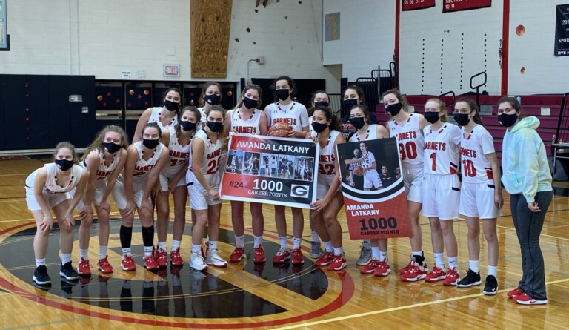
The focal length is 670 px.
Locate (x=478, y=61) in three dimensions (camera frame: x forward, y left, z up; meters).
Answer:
(15.95, -4.67, 2.49)

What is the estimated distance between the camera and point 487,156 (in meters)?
5.38

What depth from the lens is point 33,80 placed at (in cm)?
1725

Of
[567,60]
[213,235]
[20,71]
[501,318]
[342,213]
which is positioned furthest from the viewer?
[20,71]

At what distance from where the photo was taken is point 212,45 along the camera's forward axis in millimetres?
19234

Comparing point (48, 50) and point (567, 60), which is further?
point (48, 50)

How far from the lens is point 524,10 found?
1486 cm

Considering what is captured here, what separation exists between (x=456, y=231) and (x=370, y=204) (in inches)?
105

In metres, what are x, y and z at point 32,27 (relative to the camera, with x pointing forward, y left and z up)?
(17.05, 6.45, 3.51)

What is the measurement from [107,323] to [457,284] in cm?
288

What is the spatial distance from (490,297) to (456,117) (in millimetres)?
1485

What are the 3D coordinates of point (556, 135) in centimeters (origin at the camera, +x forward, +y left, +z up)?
(1288, -527, 57)

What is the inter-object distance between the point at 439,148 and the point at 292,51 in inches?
607

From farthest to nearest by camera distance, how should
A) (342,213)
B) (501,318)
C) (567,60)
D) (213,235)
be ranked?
(567,60), (342,213), (213,235), (501,318)

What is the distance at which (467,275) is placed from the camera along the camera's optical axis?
5.74 meters

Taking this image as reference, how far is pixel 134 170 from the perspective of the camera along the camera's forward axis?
614 cm

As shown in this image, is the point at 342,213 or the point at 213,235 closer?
the point at 213,235

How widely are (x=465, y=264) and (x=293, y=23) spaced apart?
15.1m

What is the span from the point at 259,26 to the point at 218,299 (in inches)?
613

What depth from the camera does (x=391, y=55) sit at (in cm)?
1841

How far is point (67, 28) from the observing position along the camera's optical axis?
17.5m

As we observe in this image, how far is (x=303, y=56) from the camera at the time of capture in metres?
20.8
